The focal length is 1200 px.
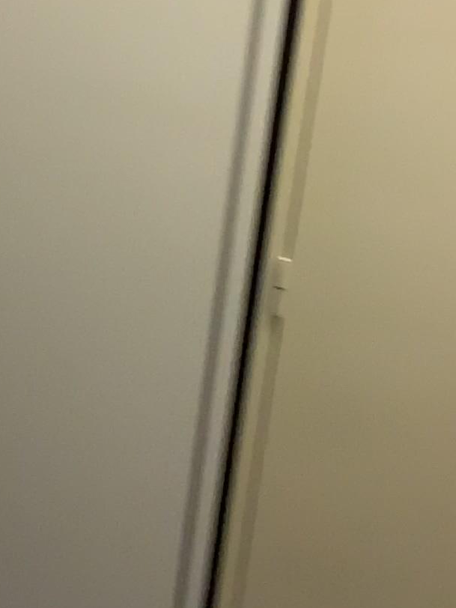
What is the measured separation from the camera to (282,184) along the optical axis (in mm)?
1681

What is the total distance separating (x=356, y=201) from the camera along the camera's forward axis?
169cm

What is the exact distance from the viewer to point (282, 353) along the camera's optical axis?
1778 millimetres

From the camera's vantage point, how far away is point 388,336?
1760 millimetres

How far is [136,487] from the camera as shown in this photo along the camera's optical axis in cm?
185

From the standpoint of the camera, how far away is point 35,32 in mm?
1595

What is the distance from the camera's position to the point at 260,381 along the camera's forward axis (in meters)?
1.79

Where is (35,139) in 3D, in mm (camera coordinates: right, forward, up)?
(-269, 1654, 228)

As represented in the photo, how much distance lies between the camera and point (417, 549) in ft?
6.21

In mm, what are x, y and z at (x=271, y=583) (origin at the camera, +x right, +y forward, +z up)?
(66, 1928, -426)

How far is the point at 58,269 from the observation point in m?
1.73
